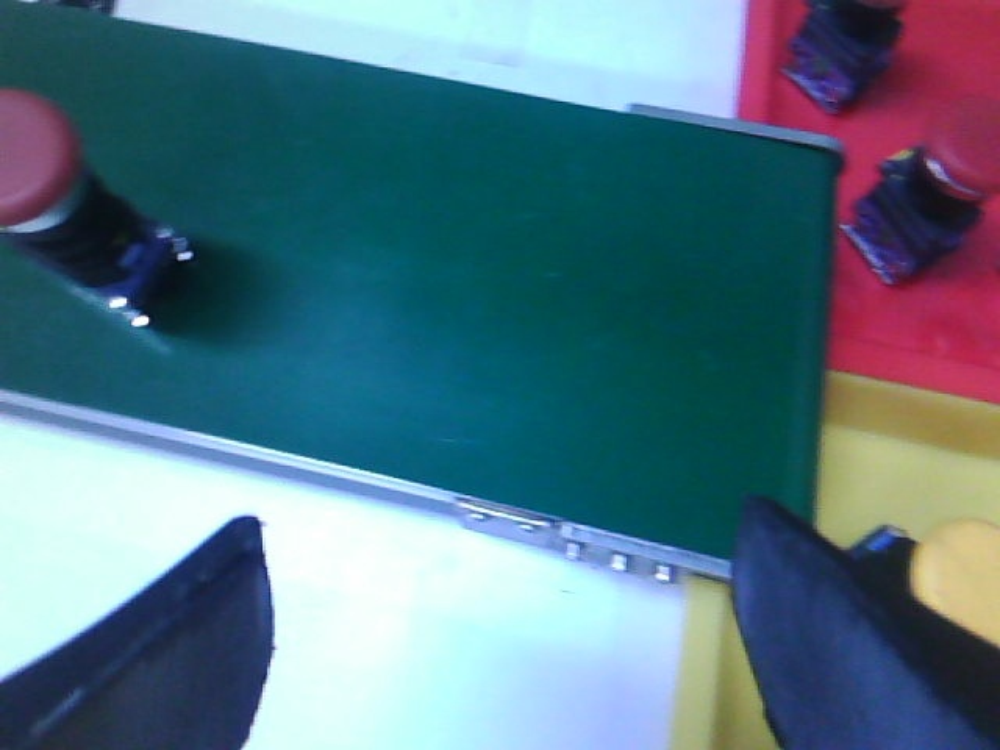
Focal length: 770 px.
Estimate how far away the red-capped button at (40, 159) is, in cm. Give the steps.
True span ~ 3.2 cm
Edges: (40, 97), (40, 214)
Span in pixels = 214 - 97 = 117 px
Depth = focal length * true span / span in pixels = 770 * 3.2 / 117 = 21.1 cm
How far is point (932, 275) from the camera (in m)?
0.338
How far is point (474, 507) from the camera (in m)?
0.243
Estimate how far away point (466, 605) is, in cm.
29.8
